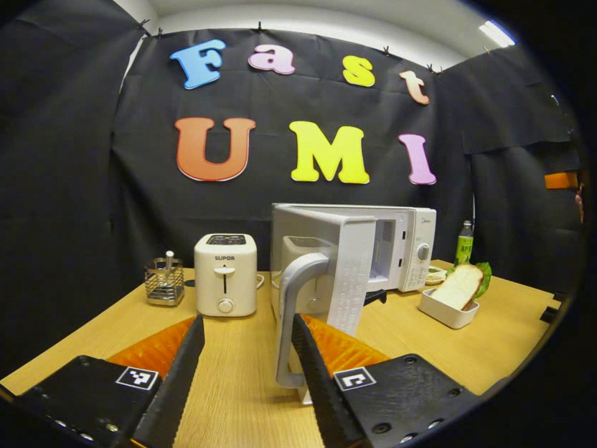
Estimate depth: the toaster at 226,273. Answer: 36.2 centimetres
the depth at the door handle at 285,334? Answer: 16.6 centimetres
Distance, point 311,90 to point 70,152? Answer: 99.1 centimetres
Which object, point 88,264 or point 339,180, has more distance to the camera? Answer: point 339,180
